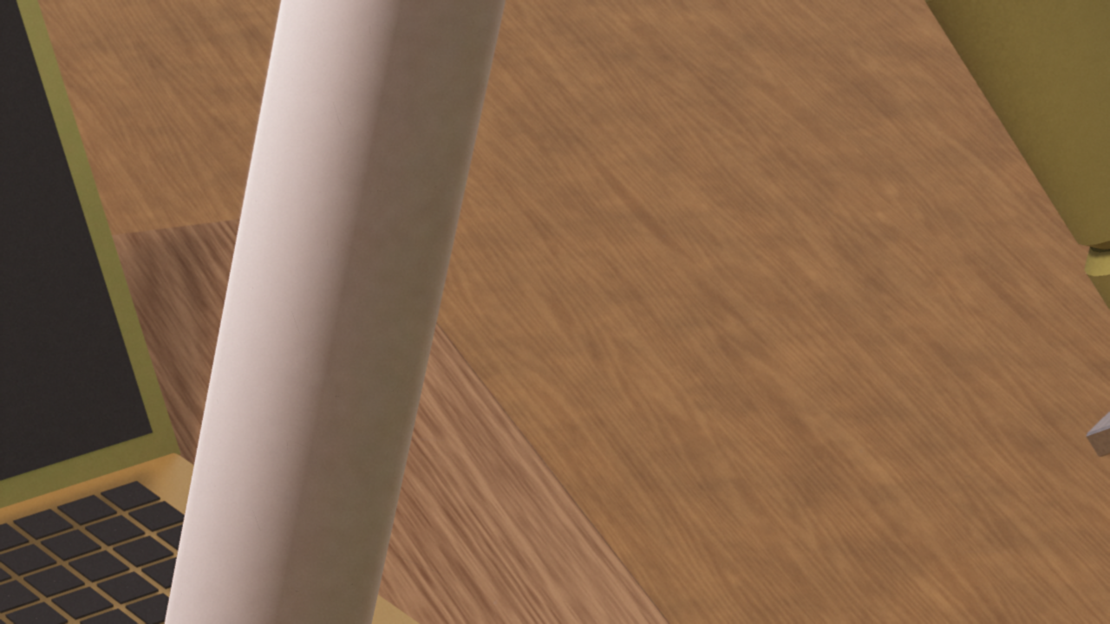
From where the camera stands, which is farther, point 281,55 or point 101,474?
point 101,474

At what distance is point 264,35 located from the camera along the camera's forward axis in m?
3.845

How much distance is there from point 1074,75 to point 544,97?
113.37 inches

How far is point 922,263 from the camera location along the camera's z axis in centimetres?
344.6

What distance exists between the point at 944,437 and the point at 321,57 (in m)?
2.323

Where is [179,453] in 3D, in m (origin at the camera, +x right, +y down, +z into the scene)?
(-0.143, 0.054, 1.591)

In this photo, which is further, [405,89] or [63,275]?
[63,275]

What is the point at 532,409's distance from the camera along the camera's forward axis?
319.0 centimetres

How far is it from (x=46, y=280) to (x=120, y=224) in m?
1.902

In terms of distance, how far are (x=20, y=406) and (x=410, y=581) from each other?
0.531 feet

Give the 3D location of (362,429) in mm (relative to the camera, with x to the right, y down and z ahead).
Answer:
(-42, 26, 918)

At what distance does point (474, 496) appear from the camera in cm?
159.1

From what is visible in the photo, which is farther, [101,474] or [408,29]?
[101,474]

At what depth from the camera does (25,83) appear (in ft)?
5.187

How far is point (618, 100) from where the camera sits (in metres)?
3.732

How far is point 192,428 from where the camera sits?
163.3 cm

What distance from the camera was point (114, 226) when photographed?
136.28 inches

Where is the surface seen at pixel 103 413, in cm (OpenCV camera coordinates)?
(-17.1, 3.8, 157.5)

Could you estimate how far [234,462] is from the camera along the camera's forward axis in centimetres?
92.5

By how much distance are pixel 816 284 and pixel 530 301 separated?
238 millimetres

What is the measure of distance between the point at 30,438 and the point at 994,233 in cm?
203.0
